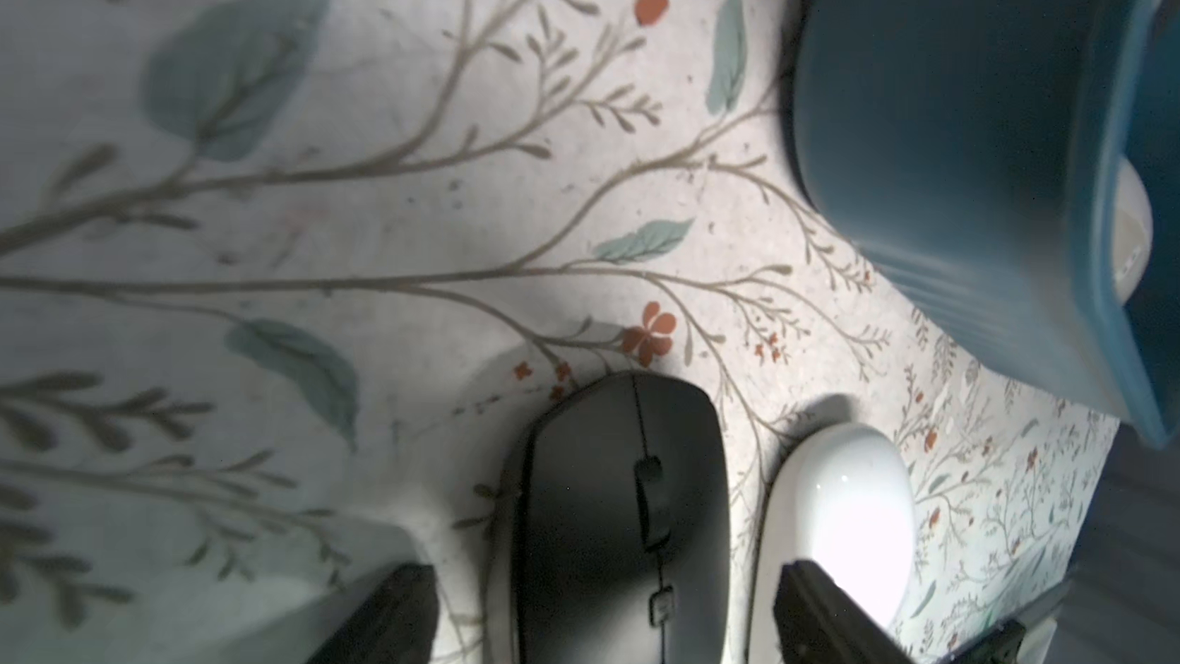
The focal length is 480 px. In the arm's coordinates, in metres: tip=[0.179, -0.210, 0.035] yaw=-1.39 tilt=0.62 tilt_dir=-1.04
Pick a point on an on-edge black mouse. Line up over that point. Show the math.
On-edge black mouse: pixel (609, 574)
Spot straight below the gripper: (600, 584)
Gap right in the image ≈ 0.000 m
Gap up in the image ≈ 0.005 m
Image right, in the arm's axes = (cos(yaw), sin(yaw)) = (cos(-1.39), sin(-1.39)) = (0.180, -0.984)
Image up, in the arm's axes = (-sin(yaw), cos(yaw)) = (0.984, 0.180)
Move = gap right * image right + gap up * image up = 0.000 * (0.180, -0.984) + 0.005 * (0.984, 0.180) = (0.005, 0.001) m
New position = tip + move = (0.179, -0.210) + (0.005, 0.001) = (0.184, -0.209) m
Distance to move = sqrt(0.005^2 + 0.001^2) = 0.005 m
Already lined up (within 0.02 m)? 0.005 < 0.02, so yes
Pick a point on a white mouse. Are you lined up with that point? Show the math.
White mouse: pixel (839, 506)
Spot straight below the gripper: (600, 584)
Gap right in the image ≈ 0.083 m
Gap up in the image ≈ -0.014 m, after correcting for the viewing angle (in raw pixels, the point is above the landing spot)
Image right, in the arm's axes = (cos(yaw), sin(yaw)) = (cos(-1.39), sin(-1.39)) = (0.180, -0.984)
Image up, in the arm's axes = (-sin(yaw), cos(yaw)) = (0.984, 0.180)
Move = gap right * image right + gap up * image up = 0.083 * (0.180, -0.984) + (-0.014) * (0.984, 0.180) = (0.001, -0.084) m
New position = tip + move = (0.179, -0.210) + (0.001, -0.084) = (0.180, -0.294) m
Distance to move = sqrt(0.001^2 + (-0.084)^2) = 0.084 m
Lined up (within 0.02 m)? 0.084 >= 0.02, so no
